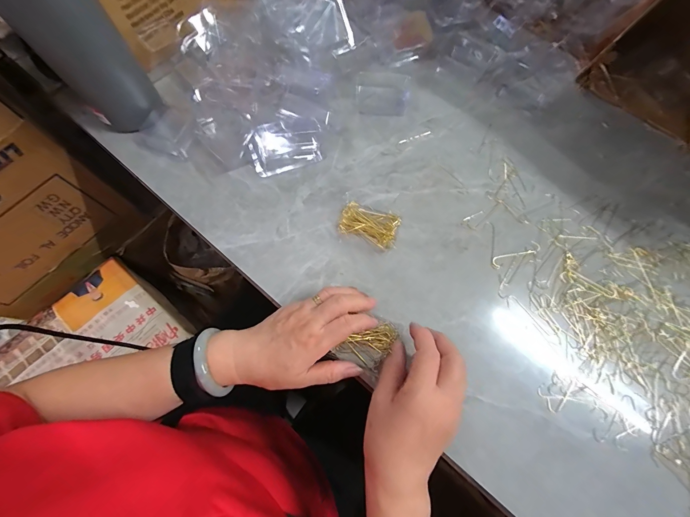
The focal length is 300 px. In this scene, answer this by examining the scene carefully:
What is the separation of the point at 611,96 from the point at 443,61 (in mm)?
261

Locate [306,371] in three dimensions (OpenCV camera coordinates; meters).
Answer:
(-0.036, 0.108, 0.285)

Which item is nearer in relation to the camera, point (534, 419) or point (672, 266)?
point (534, 419)

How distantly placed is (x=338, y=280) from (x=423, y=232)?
12.2 cm

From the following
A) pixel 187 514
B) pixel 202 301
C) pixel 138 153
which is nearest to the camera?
pixel 187 514

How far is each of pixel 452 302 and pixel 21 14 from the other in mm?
565

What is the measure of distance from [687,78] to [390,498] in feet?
2.320

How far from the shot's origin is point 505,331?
1.111ft

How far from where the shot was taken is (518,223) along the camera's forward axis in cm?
38.3

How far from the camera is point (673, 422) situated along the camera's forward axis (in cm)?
31.3

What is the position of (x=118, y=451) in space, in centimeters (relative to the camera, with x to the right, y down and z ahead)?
(-15.9, 13.6, 21.0)

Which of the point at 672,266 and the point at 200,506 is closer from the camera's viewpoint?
the point at 200,506

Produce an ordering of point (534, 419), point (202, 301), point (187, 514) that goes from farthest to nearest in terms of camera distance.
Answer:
point (202, 301), point (534, 419), point (187, 514)

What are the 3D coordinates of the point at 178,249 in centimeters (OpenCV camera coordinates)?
(-39.8, -2.1, 71.7)

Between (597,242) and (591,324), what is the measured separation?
0.355 ft

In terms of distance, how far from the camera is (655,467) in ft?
0.979

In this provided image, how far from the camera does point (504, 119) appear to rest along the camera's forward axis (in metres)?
0.439

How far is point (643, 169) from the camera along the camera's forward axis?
42.4 cm

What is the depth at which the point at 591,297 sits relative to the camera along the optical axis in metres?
0.354

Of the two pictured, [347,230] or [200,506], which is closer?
[200,506]

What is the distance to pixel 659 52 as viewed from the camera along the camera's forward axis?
46.0 cm

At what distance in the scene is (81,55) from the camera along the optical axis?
1.258ft

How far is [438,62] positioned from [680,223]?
1.325ft
